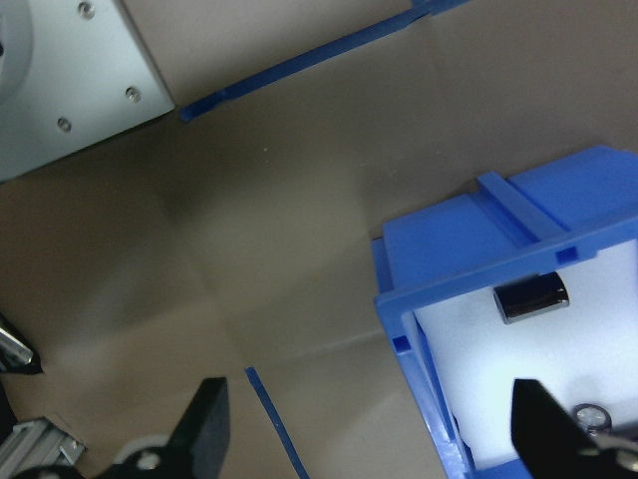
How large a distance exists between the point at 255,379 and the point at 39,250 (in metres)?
0.22

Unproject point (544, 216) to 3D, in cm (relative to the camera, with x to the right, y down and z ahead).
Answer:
(13.0, -1.4, 27.1)

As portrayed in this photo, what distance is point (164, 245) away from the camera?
390mm

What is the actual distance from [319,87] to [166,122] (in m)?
0.12

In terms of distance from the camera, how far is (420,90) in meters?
0.33

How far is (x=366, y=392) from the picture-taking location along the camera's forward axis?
0.44 metres

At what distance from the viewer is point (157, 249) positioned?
1.284 ft

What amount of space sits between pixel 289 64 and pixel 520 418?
10.93 inches

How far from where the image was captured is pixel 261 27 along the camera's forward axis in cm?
32.2

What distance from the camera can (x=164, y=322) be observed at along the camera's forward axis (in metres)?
0.42

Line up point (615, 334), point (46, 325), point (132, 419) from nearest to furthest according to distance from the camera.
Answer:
point (615, 334) < point (46, 325) < point (132, 419)

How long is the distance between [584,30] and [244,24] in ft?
0.77

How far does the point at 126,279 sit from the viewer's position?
404 mm

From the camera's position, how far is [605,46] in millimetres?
317

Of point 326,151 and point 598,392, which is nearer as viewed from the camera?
point 326,151

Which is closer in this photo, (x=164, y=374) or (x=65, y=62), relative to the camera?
(x=65, y=62)

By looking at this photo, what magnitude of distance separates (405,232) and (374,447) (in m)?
0.25

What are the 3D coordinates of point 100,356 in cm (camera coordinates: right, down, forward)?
(-21.1, 11.1, 43.7)

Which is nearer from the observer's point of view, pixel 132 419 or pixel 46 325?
pixel 46 325

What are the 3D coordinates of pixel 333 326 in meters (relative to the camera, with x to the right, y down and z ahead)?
(0.009, 0.078, 0.414)

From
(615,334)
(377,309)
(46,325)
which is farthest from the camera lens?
(46,325)

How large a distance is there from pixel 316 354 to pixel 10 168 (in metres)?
0.29

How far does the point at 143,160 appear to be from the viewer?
14.22 inches
